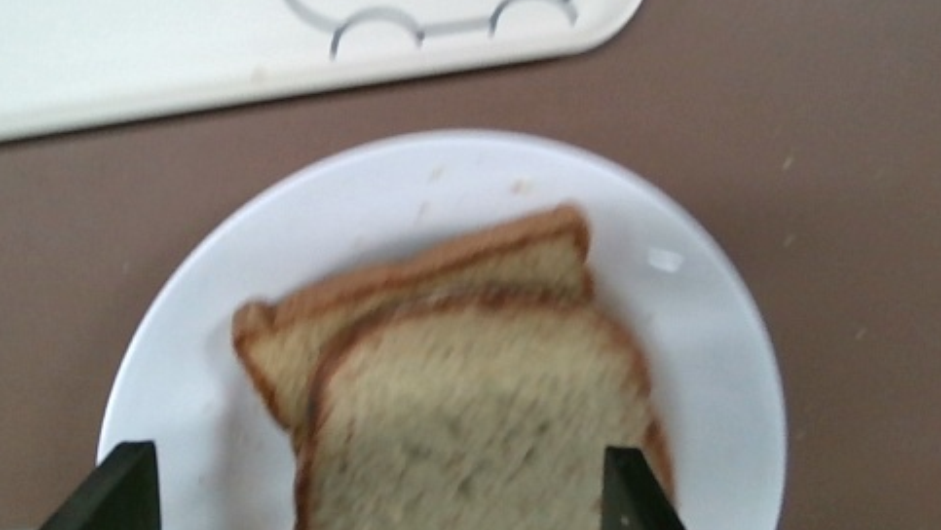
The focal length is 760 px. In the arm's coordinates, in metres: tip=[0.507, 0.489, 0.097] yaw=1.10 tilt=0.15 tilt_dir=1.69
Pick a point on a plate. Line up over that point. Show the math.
Plate: pixel (189, 363)
Going straight down, the gripper lands at: (376, 402)
Error right in the picture ≈ -0.055 m
Error up in the picture ≈ 0.006 m
Picture right, in the arm's axes = (cos(yaw), sin(yaw)) = (cos(1.10), sin(1.10)) = (0.454, 0.891)
Picture up, in the arm's axes = (-sin(yaw), cos(yaw)) = (-0.891, 0.454)
Move = error right × picture right + error up × picture up = -0.055 × (0.454, 0.891) + 0.006 × (-0.891, 0.454) = (-0.030, -0.046) m
Goal = tip + move = (0.507, 0.489) + (-0.030, -0.046) = (0.477, 0.443) m
Distance to move = √((-0.030)² + (-0.046)²) = 0.055 m
Lined up before the move (within 0.02 m)? 0.055 ≥ 0.02, so no
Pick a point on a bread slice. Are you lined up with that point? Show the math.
Bread slice: pixel (472, 472)
Going straight down, the gripper lands at: (376, 402)
Error right in the picture ≈ 0.026 m
Error up in the picture ≈ -0.020 m
Picture right, in the arm's axes = (cos(yaw), sin(yaw)) = (cos(1.10), sin(1.10)) = (0.454, 0.891)
Picture up, in the arm's axes = (-sin(yaw), cos(yaw)) = (-0.891, 0.454)
Move = error right × picture right + error up × picture up = 0.026 × (0.454, 0.891) + (-0.020) × (-0.891, 0.454) = (0.030, 0.014) m
Goal = tip + move = (0.507, 0.489) + (0.030, 0.014) = (0.537, 0.503) m
Distance to move = √(0.030² + 0.014²) = 0.033 m
Lined up (within 0.02 m)? 0.033 ≥ 0.02, so no
